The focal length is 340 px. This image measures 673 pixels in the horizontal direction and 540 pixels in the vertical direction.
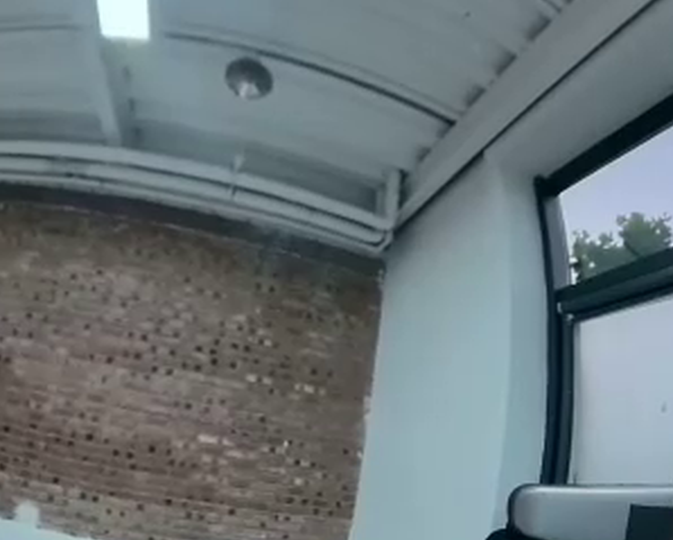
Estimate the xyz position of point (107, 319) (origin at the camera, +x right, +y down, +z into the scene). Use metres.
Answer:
(-1.303, 0.213, 1.684)

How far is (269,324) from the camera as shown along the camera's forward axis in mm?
2048

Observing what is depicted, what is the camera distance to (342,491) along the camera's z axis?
1.782 meters

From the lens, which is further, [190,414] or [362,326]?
[362,326]

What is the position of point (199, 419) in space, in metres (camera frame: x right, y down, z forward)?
(-0.760, 0.804, 1.657)

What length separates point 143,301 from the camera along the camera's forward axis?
180.9 cm

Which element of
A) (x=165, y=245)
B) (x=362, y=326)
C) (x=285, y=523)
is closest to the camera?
(x=285, y=523)

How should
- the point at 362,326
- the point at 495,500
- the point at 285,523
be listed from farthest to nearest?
the point at 362,326 > the point at 285,523 > the point at 495,500

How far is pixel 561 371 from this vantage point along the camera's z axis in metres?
1.234

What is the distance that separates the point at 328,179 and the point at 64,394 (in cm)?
211.8

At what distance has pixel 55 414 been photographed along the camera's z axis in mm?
1352

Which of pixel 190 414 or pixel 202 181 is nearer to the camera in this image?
pixel 190 414

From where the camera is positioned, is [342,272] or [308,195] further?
[342,272]

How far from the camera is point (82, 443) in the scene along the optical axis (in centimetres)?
134.6

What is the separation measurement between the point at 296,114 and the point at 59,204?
5.119 ft

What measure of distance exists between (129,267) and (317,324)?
1.217 metres

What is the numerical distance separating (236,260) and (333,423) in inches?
47.09

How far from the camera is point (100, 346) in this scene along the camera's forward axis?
1607 mm

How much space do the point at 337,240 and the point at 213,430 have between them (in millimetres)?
1456

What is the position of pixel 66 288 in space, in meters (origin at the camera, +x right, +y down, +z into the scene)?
(-1.562, 0.002, 1.663)

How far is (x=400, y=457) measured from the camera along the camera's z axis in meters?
1.578

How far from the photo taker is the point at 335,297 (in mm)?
2298

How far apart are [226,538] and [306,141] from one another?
7.820 ft
